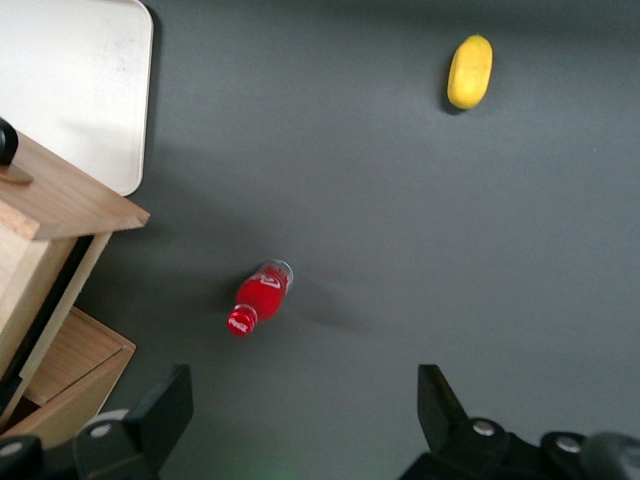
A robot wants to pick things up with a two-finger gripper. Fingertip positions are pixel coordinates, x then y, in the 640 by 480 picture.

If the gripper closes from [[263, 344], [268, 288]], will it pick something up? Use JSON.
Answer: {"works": false, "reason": "slips"}

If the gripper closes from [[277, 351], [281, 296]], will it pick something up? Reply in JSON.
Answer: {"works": false, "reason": "misses"}

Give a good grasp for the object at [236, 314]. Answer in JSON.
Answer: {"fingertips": [[227, 301], [264, 327]]}

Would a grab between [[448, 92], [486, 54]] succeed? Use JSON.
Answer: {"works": false, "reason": "too_narrow"}

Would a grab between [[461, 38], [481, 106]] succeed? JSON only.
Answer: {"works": true}

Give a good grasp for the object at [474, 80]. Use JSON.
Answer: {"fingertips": [[441, 68], [492, 78]]}

